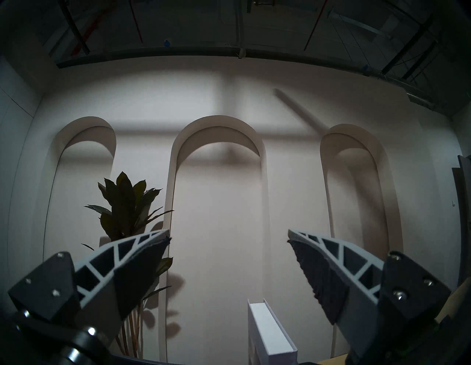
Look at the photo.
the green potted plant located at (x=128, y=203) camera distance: 105.1cm
